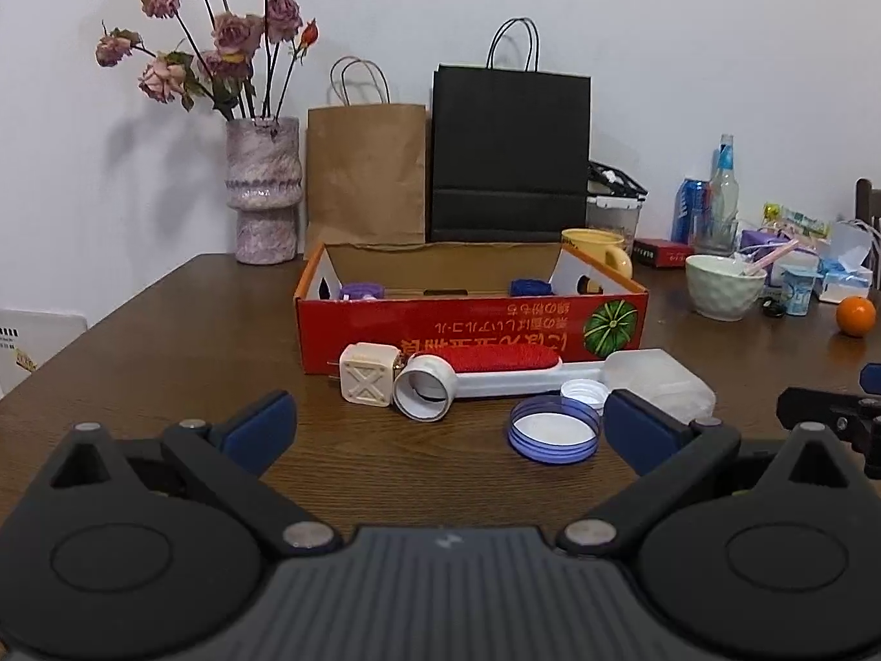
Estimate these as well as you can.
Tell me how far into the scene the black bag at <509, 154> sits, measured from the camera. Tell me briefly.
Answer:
The range from the camera to the black bag at <509, 154> is 73.7 centimeters.
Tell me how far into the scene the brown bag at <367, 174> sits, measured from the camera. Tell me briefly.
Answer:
The range from the camera to the brown bag at <367, 174> is 76.8 centimeters.
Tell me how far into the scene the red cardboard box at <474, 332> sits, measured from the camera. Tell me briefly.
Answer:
The range from the camera to the red cardboard box at <474, 332> is 41.6 centimeters.
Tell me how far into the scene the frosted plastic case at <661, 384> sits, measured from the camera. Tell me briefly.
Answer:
The range from the camera to the frosted plastic case at <661, 384> is 32.6 centimeters.
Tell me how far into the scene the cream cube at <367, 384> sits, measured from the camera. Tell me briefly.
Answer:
The range from the camera to the cream cube at <367, 384> is 35.8 centimeters.
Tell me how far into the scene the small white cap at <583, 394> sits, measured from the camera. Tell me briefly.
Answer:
The range from the camera to the small white cap at <583, 394> is 35.9 centimeters.
